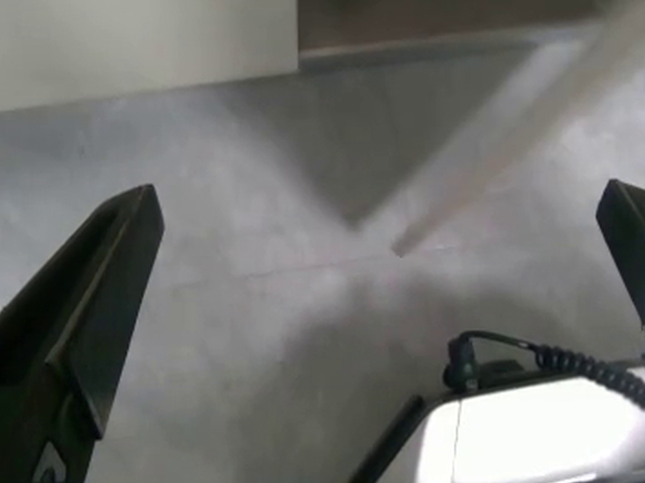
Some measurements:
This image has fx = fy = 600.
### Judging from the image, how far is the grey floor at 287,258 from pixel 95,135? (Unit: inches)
approx 11.9 in

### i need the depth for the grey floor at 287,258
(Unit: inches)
Roughly 30.2 in.

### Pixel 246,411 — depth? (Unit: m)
About 0.733 m.

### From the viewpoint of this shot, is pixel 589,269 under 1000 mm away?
yes

